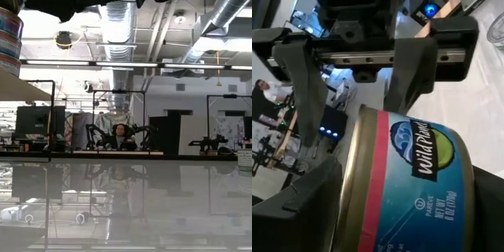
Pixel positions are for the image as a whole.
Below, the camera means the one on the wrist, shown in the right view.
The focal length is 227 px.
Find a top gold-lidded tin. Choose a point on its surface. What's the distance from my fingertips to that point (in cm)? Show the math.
Where the fingertips would meet: at (392, 167), depth ~ 11.0 cm
Top gold-lidded tin: at (407, 189), depth ~ 7.6 cm
Forward = object depth - fingertip depth = 7.6 - 11.0 = -3.4 cm
Right of the fingertips ~ 0.2 cm
Down from the fingertips ~ 0.1 cm
Total distance = sqrt(forward**2 + right**2 + down**2) = sqrt((-3.4)**2 + 0.2**2 + 0.1**2) = 3.4 cm
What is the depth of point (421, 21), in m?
2.206
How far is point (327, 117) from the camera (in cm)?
373.9
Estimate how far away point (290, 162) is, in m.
3.538
